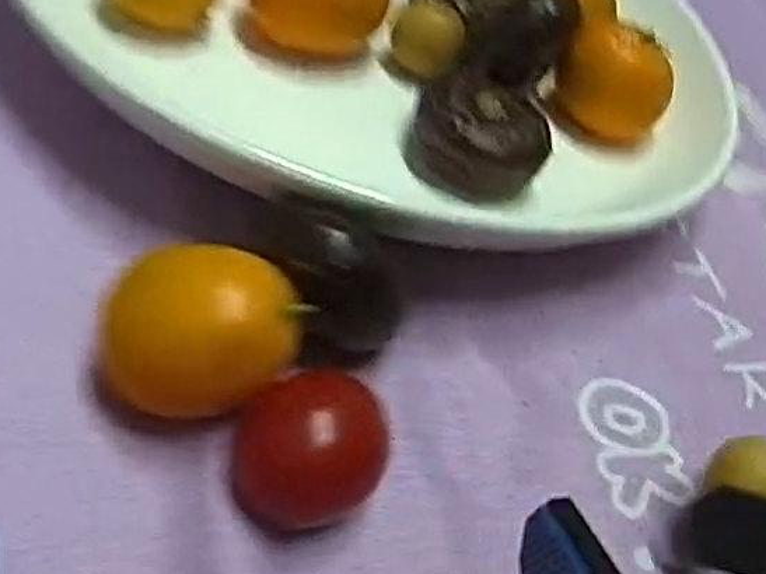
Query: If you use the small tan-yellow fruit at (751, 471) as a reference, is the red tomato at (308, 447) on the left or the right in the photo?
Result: left
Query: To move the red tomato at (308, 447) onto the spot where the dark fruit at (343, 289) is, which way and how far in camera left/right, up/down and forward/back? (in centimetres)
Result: right by 0.9; up by 2.8; forward by 2.3
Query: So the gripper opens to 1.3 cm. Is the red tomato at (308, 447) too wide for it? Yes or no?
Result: Yes.
